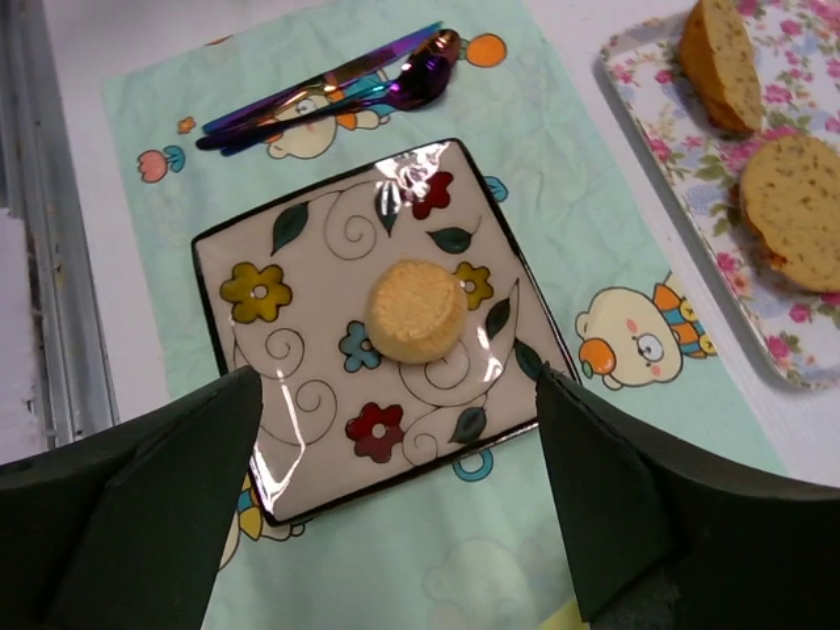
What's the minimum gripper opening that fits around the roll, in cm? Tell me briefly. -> Somewhere near 6.1 cm.
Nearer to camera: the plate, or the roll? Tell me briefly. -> The roll is closer.
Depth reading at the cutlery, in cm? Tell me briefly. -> 38.9 cm.
